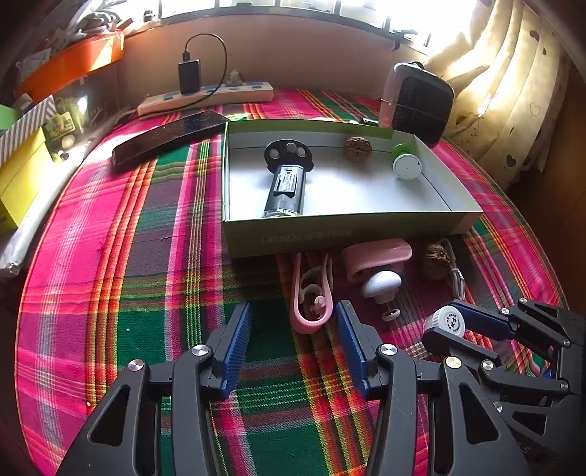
Which is closer: the pink clip at 311,293, the green-white spool at 405,161?
=> The pink clip
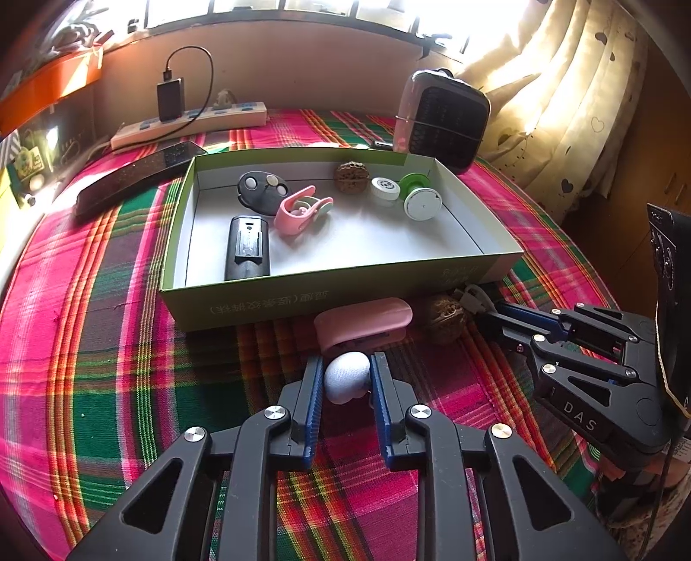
Which is closer: the surface at 506,395, the surface at 353,459?
=> The surface at 353,459
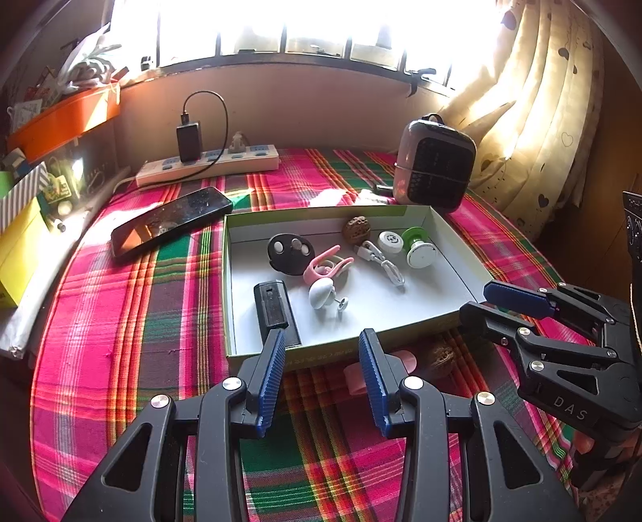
Which is closer: the black block at 275,309, the white cap at 390,242?
=> The black block
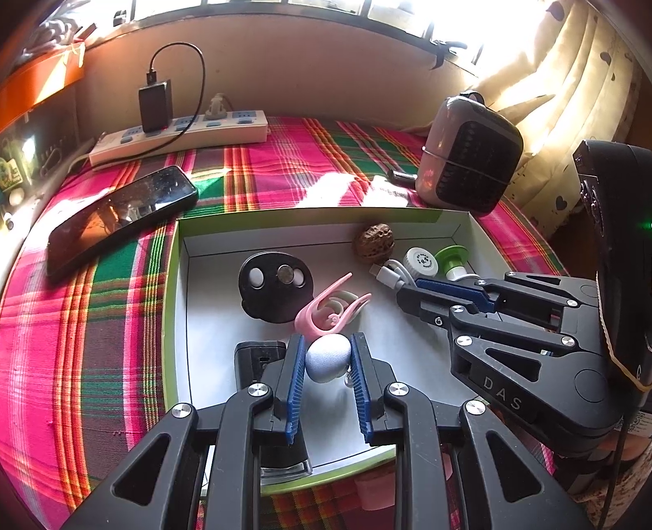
Which is closer: the surface at 438,417, the white box at 461,231?
=> The surface at 438,417
